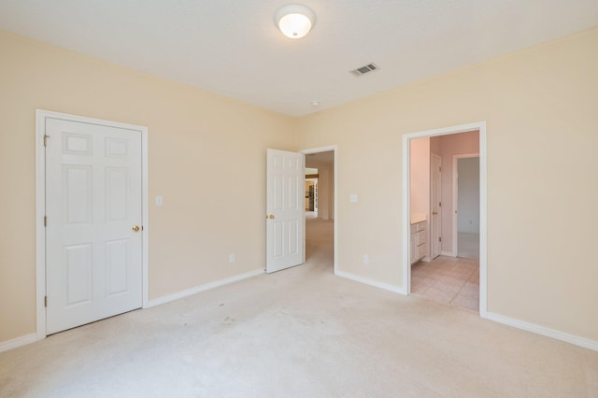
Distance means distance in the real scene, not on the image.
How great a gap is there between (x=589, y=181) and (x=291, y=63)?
291 centimetres

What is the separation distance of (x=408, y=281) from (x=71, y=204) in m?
3.87

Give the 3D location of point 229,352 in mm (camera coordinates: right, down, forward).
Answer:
(-576, 1273, 2086)

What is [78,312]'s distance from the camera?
2.50 meters

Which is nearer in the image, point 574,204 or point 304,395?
point 304,395

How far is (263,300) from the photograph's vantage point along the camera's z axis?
3104 mm

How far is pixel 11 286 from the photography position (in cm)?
218

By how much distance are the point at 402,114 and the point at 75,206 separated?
3.82 metres

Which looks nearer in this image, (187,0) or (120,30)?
(187,0)

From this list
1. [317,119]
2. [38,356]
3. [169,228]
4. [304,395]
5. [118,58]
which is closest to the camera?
[304,395]

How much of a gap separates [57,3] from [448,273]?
542cm

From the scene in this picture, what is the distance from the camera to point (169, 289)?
10.2 ft

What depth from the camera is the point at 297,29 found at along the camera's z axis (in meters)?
1.97

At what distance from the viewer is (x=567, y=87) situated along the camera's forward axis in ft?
7.36

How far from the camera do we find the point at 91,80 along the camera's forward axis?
2.55 metres

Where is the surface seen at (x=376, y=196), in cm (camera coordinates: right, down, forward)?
(110, -3, 358)

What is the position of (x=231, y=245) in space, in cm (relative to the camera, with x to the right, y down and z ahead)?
(-100, 69, 374)

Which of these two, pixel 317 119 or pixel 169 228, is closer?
pixel 169 228

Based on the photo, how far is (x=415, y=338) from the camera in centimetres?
229

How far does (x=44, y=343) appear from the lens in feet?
7.34

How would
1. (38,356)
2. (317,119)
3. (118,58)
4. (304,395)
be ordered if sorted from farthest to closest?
(317,119) → (118,58) → (38,356) → (304,395)

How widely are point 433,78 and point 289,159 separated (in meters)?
2.37

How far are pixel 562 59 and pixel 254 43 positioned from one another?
109 inches
